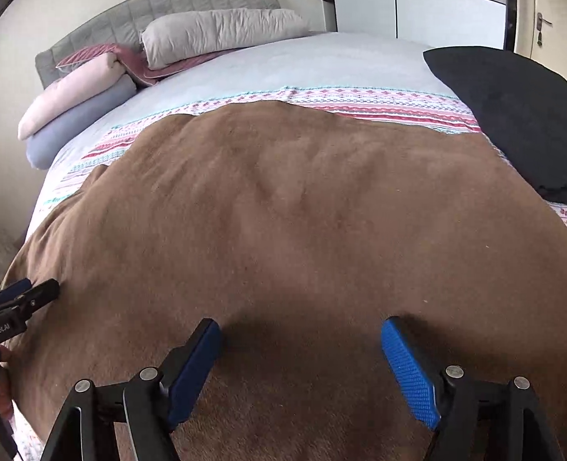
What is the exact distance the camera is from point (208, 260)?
5.45 inches

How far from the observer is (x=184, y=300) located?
125mm

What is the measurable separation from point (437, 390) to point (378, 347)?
4.2cm

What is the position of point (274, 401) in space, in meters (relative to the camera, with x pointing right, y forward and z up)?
(-0.005, 0.087, -0.069)

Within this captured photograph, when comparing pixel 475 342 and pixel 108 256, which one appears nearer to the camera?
pixel 475 342

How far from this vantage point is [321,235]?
13.6 centimetres

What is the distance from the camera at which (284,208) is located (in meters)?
0.15

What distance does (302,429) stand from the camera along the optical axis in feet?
0.25

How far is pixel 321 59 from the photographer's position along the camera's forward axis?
677 millimetres

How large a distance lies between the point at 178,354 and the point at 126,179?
0.19 meters

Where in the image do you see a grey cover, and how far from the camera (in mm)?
[301,64], 652 mm

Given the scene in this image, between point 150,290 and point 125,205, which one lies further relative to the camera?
point 125,205

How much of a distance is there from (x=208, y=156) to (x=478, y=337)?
22.0 cm

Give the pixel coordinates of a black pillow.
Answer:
(542, 126)

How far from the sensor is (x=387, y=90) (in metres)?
0.43

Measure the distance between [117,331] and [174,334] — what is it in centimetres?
4.0

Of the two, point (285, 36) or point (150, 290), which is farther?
point (285, 36)

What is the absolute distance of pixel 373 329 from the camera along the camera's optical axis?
102 mm

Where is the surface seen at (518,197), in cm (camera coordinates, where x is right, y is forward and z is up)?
(15.8, 11.8, 2.7)
